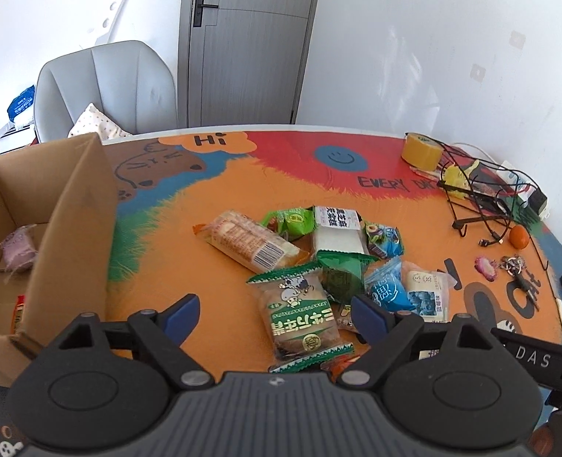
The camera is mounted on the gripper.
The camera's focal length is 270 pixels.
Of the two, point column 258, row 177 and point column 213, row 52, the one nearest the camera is point column 258, row 177.
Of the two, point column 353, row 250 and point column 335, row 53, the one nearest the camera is point column 353, row 250.
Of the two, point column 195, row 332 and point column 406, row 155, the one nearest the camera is point column 195, row 332.
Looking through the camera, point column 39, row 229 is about 21.3 cm away.
